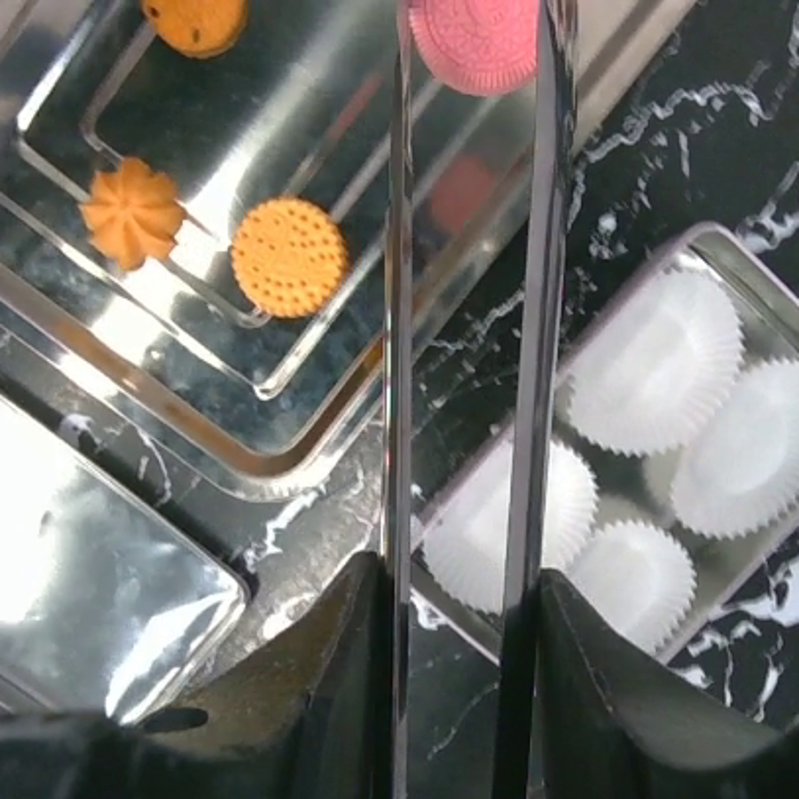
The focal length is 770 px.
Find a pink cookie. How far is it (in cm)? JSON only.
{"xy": [474, 40], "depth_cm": 19.9}
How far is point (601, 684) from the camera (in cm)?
8.5
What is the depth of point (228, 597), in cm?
36.2
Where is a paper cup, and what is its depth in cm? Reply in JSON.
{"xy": [658, 356], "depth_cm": 32.1}
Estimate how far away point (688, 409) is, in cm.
32.6
